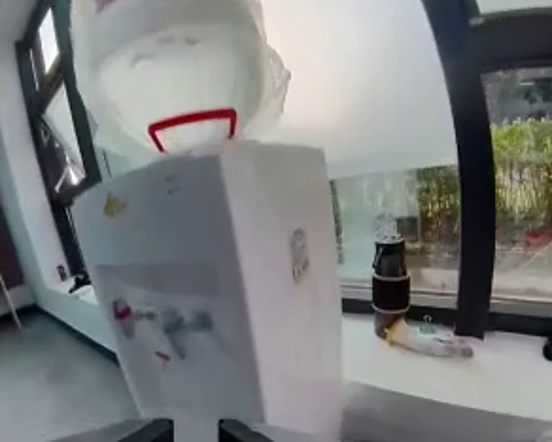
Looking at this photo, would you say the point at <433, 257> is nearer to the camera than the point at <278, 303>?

nope

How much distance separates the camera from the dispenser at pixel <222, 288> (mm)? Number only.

261

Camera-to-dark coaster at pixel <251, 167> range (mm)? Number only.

not found

